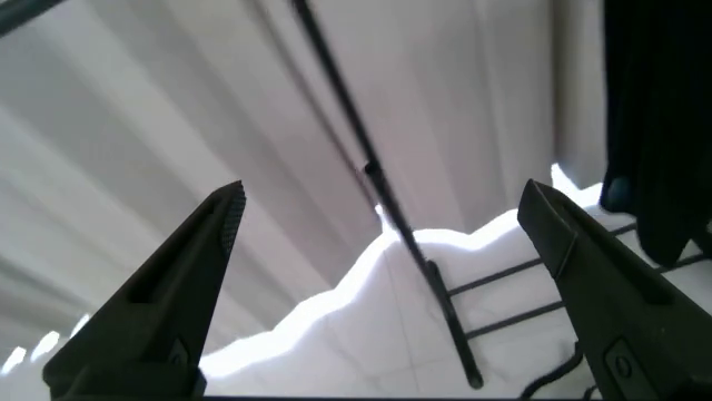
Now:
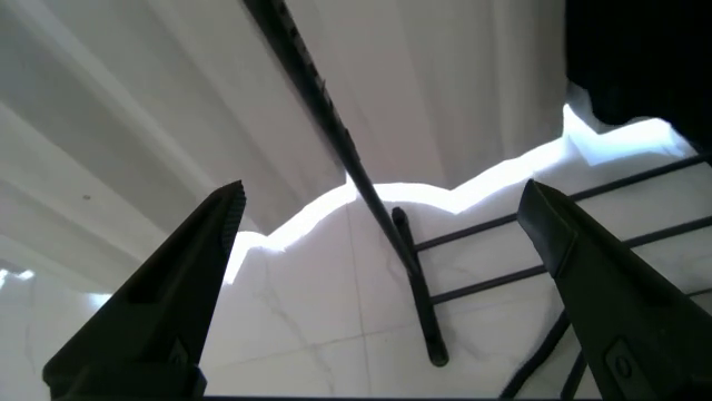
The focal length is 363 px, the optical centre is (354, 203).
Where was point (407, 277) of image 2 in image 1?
[444, 318]
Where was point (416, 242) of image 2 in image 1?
[448, 289]
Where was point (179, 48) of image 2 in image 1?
[273, 159]
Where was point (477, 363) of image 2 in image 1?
[507, 385]
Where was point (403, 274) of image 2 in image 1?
[440, 315]
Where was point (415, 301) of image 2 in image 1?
[452, 338]
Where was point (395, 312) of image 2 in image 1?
[437, 347]
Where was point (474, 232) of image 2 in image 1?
[495, 278]
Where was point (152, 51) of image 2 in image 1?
[255, 163]
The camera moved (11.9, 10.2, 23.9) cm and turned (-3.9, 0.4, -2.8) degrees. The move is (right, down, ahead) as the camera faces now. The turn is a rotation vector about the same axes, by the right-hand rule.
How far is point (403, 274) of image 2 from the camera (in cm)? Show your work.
Same point in image 1: (440, 315)
Lens distortion: small
Without the rotation = (440, 315) rotated by (3.9, -0.4, 2.8) degrees = (431, 292)
Parallax in x = 431 − 403 = 28 px
Pixels from centre = 431 − 354 = 77 px
Depth = (focal length × move right − pixels from centre × move ahead) / parallax = (363 × 11.9 − 77 × 23.9) / 28 = (4319.7 − 1840.3) / 28 = 2479.4 / 28 = 88.5 cm
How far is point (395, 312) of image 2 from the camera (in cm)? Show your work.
Same point in image 1: (437, 347)
Lens distortion: small
Without the rotation = (437, 347) rotated by (3.9, -0.4, 2.8) degrees = (426, 323)
Parallax in x = 426 − 395 = 31 px
Pixels from centre = 426 − 354 = 72 px
Depth = (focal length × move right − pixels from centre × move ahead) / parallax = (363 × 11.9 − 72 × 23.9) / 31 = (4319.7 − 1720.8) / 31 = 2598.9 / 31 = 83.8 cm
